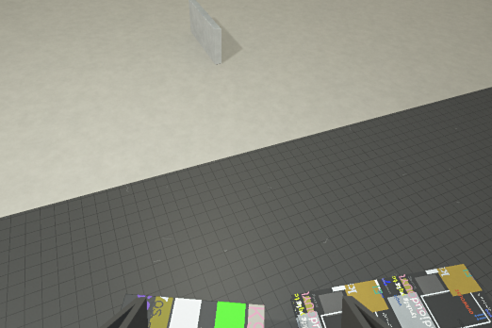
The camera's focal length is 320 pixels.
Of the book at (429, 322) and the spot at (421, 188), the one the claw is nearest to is the book at (429, 322).
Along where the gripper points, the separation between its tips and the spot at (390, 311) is 18.8 cm.
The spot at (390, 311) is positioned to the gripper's right.
